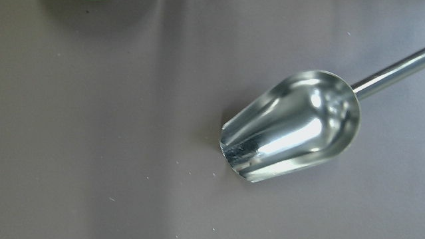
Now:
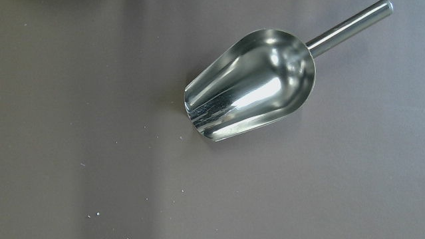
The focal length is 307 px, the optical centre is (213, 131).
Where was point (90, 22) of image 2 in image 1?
[126, 53]
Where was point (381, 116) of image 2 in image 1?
[421, 159]
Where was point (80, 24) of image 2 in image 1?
[116, 56]
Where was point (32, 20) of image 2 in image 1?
[66, 49]
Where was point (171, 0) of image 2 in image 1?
[209, 34]
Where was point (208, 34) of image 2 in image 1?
[246, 69]
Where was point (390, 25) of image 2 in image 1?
out of view
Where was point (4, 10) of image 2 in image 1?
[39, 39]
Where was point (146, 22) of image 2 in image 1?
[183, 56]
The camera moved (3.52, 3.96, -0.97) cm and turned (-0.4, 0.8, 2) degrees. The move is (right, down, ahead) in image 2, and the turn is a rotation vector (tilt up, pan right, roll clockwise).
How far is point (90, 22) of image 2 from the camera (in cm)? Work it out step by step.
Match in image 1: (126, 53)
Lens distortion: small
Corrected for the turn = (126, 53) rotated by (0.4, -0.8, -2) degrees = (118, 54)
Disparity in y = 54 − 22 = 32 px
Pixels from centre = 54 − 131 = -77 px
Depth = (focal length × move down − pixels from centre × move ahead) ÷ disparity = (307 × 3.96 − (-77) × (-0.97)) ÷ 32 = (1215.72 − 74.69) ÷ 32 = 1141.03 ÷ 32 = 35.7 cm
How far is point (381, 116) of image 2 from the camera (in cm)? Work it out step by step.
Match in image 1: (421, 159)
Lens distortion: small
Corrected for the turn = (421, 159) rotated by (0.4, -0.8, -2) degrees = (415, 149)
Disparity in x = 415 − 381 = 34 px
Pixels from centre = 415 − 213 = 202 px
Depth = (focal length × move right − pixels from centre × move ahead) ÷ disparity = (307 × 3.52 − 202 × (-0.97)) ÷ 34 = (1080.64 − (-195.94)) ÷ 34 = 1276.58 ÷ 34 = 37.5 cm
